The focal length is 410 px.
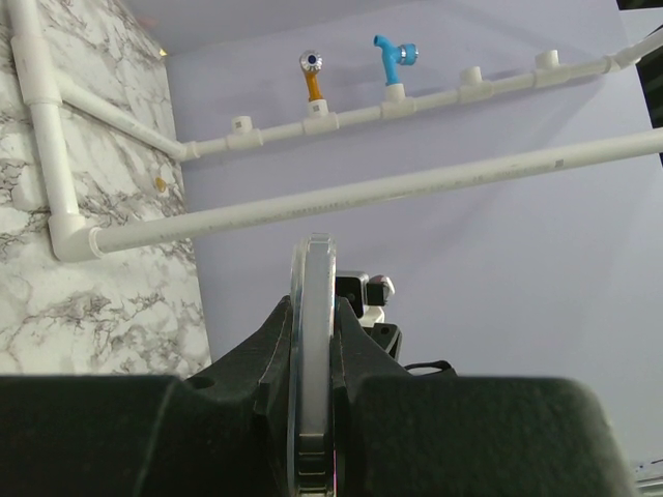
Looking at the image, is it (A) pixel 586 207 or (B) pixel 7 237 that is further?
(A) pixel 586 207

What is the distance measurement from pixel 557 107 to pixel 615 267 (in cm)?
33.3

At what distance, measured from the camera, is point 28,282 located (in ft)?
1.250

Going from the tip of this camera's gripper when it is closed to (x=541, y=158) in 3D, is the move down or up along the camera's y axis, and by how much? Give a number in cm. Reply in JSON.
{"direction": "up", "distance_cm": 11.3}

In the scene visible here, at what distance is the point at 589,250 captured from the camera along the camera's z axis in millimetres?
780

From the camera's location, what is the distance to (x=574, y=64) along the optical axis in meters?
0.750

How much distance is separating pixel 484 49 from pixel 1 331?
2.921 ft

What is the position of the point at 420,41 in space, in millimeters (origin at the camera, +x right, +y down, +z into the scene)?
(174, -433, 825)

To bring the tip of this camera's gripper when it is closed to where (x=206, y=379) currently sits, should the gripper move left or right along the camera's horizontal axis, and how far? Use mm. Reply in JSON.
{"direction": "left", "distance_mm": 17}

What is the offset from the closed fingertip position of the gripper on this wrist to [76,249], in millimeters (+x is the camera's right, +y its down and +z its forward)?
(-258, -23, 263)

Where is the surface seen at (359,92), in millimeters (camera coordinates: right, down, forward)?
(51, -329, 828)

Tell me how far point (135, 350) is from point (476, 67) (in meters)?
0.740

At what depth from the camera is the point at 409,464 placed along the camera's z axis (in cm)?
2.9

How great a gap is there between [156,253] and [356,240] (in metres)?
0.371

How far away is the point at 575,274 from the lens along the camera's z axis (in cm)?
78.1

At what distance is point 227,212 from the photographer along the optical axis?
1.346ft

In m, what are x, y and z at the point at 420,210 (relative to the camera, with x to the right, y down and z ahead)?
(0.169, -0.085, 0.810)

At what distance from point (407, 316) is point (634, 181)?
51.0cm

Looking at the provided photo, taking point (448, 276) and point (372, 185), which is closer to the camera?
point (372, 185)

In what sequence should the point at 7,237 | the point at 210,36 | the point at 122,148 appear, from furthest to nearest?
1. the point at 210,36
2. the point at 122,148
3. the point at 7,237

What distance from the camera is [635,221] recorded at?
77.4 centimetres

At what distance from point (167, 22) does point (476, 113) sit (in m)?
0.626

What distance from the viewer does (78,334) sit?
1.424 feet

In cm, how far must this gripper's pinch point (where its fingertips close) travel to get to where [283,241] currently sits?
69.0

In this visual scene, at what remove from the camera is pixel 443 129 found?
0.811 m

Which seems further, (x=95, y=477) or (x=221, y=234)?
(x=221, y=234)

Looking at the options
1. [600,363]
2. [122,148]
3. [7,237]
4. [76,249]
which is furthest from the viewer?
[600,363]
